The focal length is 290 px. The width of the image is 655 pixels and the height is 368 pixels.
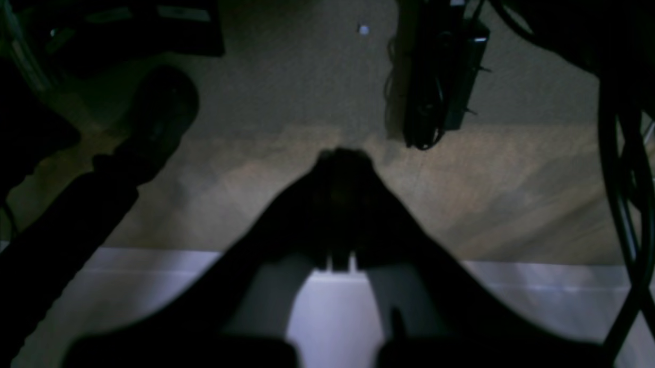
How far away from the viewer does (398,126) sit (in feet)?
2.252

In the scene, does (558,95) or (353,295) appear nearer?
(558,95)

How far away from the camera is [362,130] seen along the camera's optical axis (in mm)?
698

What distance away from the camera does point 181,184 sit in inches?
33.02

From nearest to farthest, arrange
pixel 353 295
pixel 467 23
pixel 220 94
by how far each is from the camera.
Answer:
pixel 467 23 < pixel 220 94 < pixel 353 295

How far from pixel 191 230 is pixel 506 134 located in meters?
0.989

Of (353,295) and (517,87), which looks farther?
(353,295)

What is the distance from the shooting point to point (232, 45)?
57.0cm

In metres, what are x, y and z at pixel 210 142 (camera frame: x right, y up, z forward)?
(-0.292, 0.105, 0.732)

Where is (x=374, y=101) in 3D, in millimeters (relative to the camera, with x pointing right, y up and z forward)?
(106, 184, 645)

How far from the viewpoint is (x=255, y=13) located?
0.528 metres

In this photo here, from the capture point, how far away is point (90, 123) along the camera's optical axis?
27.90 inches

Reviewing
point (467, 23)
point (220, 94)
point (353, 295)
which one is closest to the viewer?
point (467, 23)

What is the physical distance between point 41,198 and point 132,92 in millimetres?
555

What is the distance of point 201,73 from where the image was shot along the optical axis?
2.007 feet

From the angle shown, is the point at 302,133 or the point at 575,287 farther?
the point at 575,287

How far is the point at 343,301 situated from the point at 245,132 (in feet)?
1.933

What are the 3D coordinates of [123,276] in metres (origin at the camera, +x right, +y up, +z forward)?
(-0.689, -0.314, 0.987)

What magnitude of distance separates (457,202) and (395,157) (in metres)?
0.269

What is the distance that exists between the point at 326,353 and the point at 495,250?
68.1cm

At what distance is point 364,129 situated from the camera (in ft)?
2.281

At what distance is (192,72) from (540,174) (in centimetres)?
90.0

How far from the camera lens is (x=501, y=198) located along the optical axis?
0.836 metres
